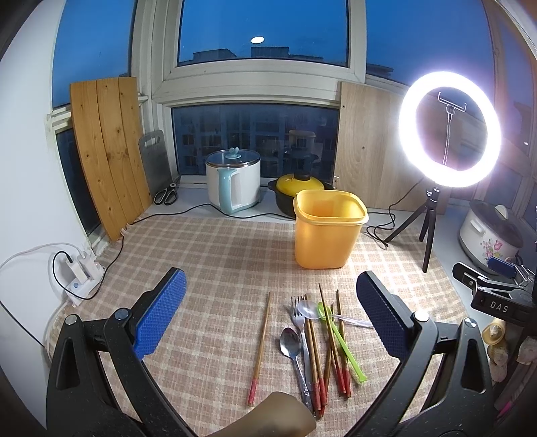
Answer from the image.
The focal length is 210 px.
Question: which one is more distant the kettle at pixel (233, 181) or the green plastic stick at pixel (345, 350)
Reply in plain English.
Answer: Of the kettle at pixel (233, 181) and the green plastic stick at pixel (345, 350), the one farther from the camera is the kettle.

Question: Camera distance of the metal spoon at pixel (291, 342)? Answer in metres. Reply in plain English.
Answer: From the lens, the metal spoon at pixel (291, 342) is about 0.283m away.

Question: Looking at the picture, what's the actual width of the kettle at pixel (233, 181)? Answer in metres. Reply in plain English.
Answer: The span of the kettle at pixel (233, 181) from edge to edge is 0.158m.

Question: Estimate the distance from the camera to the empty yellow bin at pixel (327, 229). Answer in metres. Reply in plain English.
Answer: The image puts the empty yellow bin at pixel (327, 229) at a depth of 0.362m.

